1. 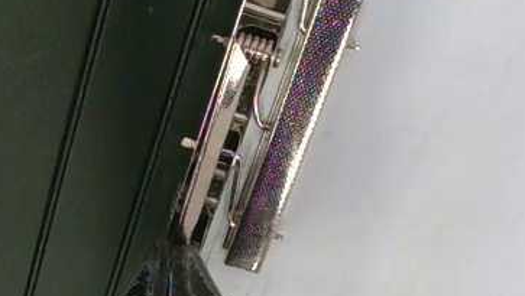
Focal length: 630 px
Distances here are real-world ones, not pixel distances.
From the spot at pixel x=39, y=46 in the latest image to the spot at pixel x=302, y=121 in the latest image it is 0.062m.
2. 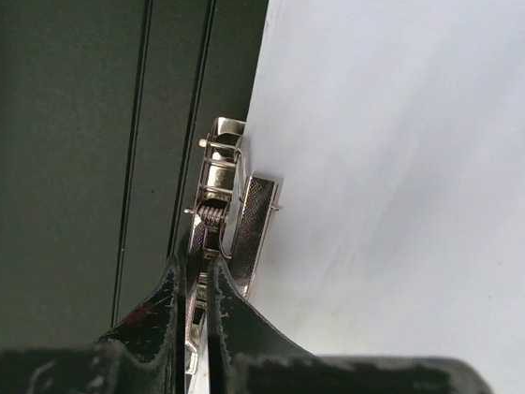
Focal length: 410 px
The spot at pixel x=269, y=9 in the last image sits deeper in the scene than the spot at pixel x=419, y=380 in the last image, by 0.092m.
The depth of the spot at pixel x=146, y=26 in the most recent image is 0.128m.
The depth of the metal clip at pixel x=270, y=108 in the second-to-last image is 0.146m.
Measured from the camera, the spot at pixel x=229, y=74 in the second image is 0.132m away.
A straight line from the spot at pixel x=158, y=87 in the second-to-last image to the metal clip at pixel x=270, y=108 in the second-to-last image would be 0.026m long.
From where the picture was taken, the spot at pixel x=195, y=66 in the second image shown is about 0.131m away.
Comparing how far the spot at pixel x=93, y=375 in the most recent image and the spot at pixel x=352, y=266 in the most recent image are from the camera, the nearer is the spot at pixel x=93, y=375 in the most recent image.
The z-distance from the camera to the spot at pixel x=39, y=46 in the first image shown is 0.133m.
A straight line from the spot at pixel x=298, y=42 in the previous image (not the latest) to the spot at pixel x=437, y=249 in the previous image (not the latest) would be 0.067m long.
